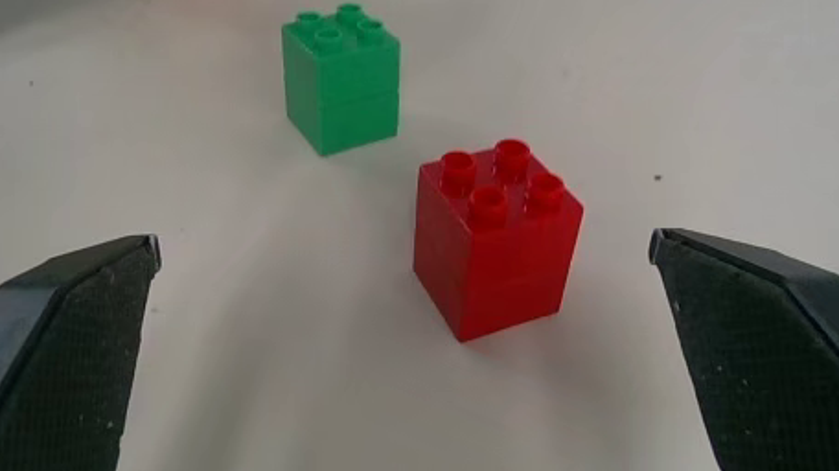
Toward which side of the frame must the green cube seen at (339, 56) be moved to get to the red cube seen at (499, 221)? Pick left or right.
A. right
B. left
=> A
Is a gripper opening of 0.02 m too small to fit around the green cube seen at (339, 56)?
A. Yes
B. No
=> A
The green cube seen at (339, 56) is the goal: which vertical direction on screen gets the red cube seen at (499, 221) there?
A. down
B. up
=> B
